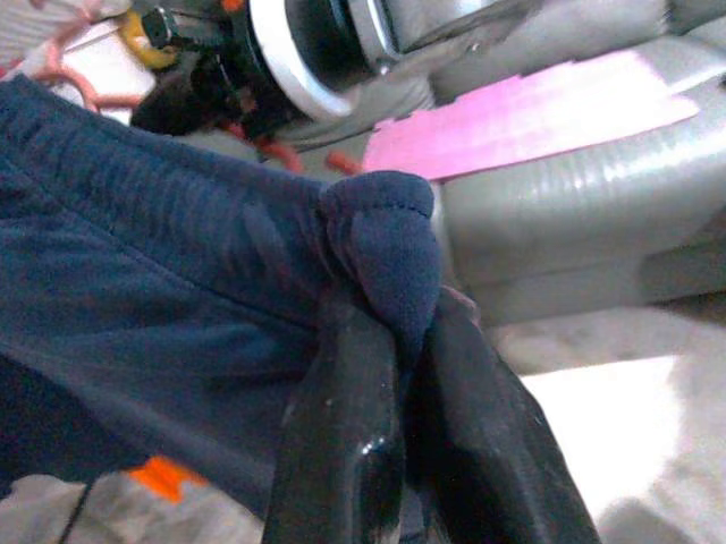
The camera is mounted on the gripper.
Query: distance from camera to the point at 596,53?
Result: Around 1007 mm.
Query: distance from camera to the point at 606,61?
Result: Around 935 mm.
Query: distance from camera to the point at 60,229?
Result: Around 133 mm.
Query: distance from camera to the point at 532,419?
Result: Around 61 mm.
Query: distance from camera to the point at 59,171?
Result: Around 135 mm.
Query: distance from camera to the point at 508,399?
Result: Around 61 mm.
